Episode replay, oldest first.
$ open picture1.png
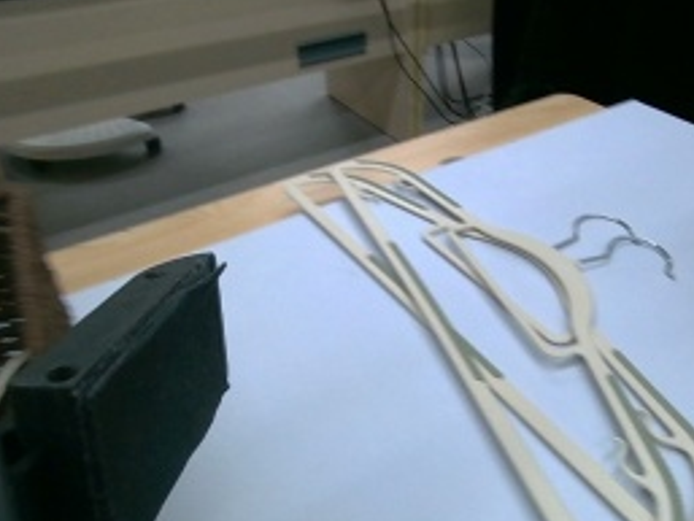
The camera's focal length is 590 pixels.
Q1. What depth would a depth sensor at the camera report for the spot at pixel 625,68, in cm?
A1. ~123.6 cm

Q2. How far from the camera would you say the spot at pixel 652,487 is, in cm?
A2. ~28.4 cm

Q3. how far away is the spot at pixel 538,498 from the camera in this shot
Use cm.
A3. ~28.7 cm

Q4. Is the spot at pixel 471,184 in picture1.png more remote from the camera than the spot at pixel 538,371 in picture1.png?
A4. yes

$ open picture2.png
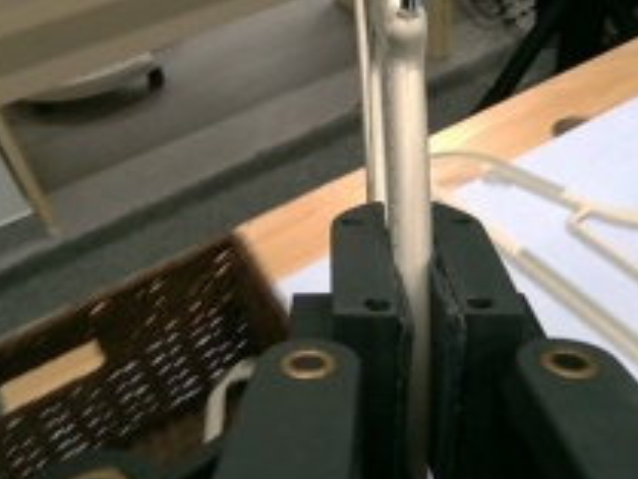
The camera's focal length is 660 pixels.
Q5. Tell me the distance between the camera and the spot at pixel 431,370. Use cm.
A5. ~8.5 cm

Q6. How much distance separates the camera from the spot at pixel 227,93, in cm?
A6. ~191.1 cm

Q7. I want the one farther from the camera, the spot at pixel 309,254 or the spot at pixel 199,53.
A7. the spot at pixel 199,53

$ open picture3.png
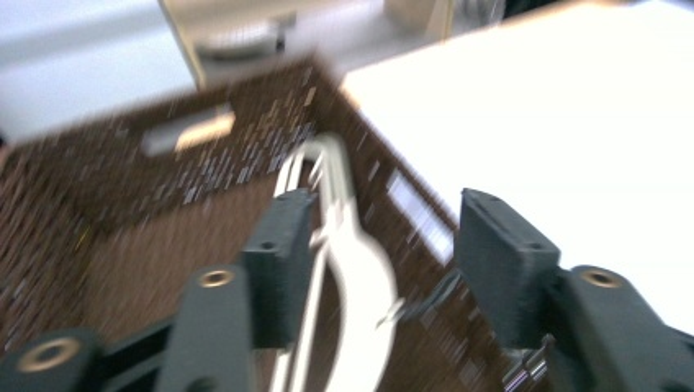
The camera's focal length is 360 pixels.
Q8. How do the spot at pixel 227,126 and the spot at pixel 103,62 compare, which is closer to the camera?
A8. the spot at pixel 227,126

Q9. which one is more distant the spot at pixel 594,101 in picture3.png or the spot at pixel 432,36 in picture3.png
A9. the spot at pixel 432,36 in picture3.png

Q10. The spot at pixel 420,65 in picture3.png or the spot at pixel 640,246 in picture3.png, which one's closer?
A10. the spot at pixel 640,246 in picture3.png

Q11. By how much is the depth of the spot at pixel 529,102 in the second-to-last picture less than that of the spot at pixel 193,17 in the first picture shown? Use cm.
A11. 73.3 cm

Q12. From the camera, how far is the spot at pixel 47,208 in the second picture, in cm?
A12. ~152.8 cm

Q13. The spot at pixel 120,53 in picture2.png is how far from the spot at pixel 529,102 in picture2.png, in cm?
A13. ~104.3 cm

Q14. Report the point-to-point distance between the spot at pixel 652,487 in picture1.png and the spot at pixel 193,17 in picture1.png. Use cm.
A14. ~141.1 cm

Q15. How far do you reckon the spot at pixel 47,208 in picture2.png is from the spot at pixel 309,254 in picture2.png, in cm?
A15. ~116.2 cm

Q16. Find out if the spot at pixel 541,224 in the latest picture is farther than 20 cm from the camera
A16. yes

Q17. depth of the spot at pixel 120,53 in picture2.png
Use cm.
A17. ~144.4 cm

